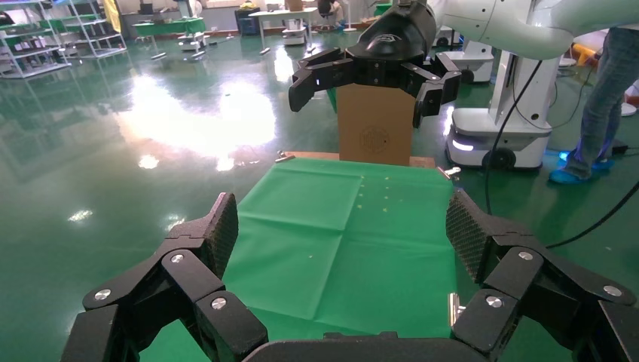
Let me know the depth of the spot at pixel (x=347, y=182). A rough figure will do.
1.00 meters
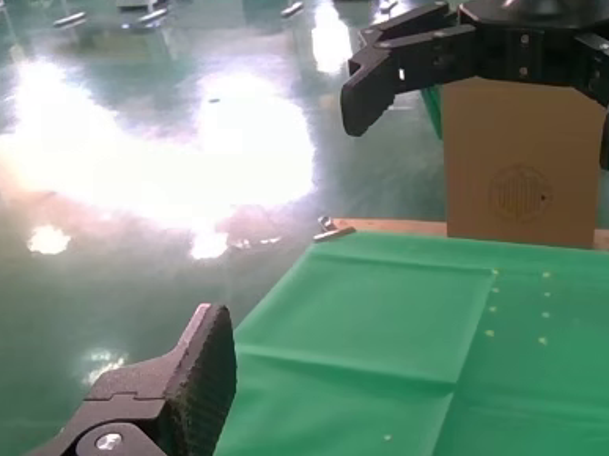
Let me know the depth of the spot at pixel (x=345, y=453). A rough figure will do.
0.71 meters
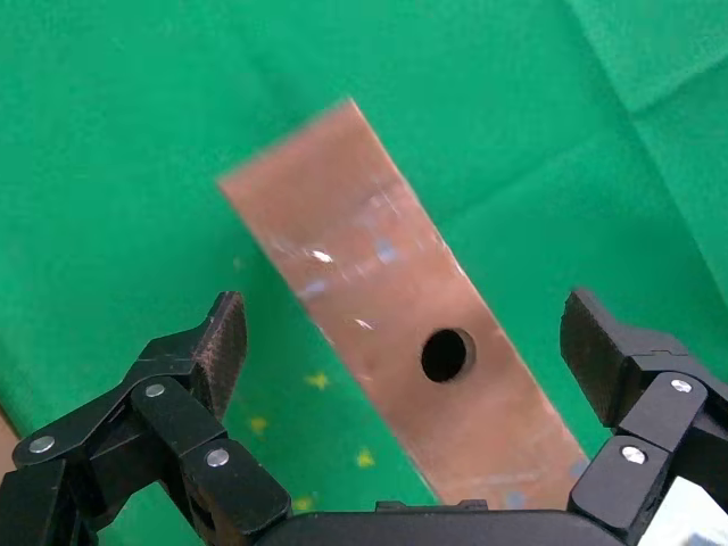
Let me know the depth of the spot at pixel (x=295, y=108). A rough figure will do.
0.37 meters
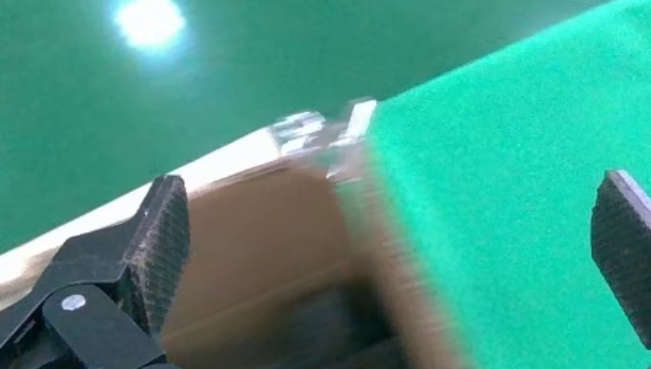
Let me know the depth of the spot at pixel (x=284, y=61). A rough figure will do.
0.53 meters
